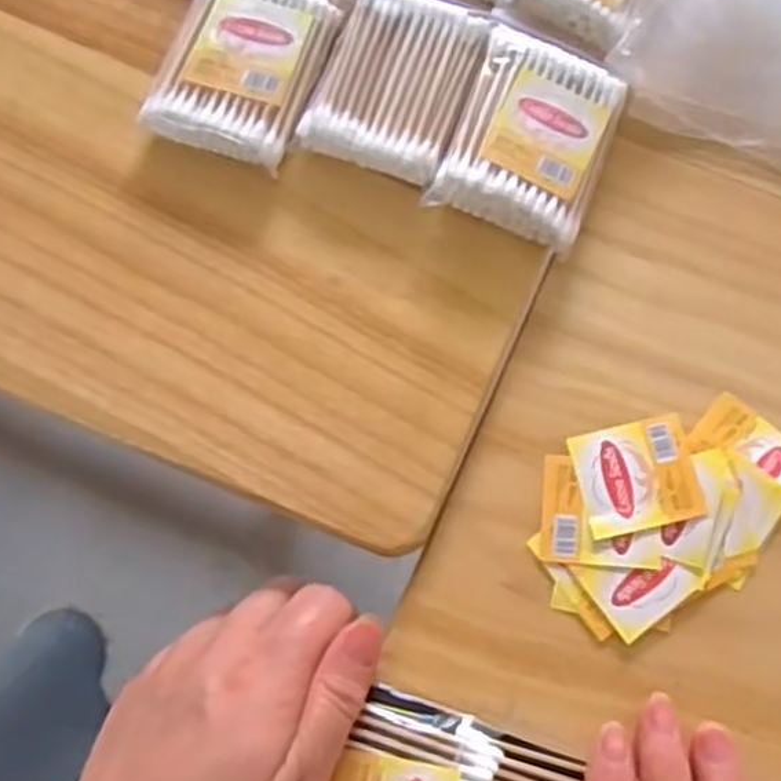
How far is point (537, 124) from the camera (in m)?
0.35
